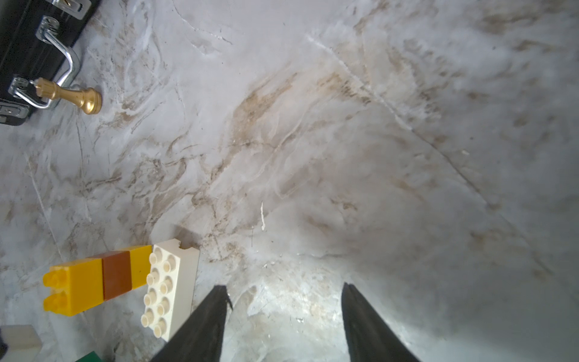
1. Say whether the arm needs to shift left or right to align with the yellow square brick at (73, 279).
left
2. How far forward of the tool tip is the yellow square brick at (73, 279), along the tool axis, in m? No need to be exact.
0.04
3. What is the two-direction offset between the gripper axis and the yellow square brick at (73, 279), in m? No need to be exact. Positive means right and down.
[-0.15, 0.04]
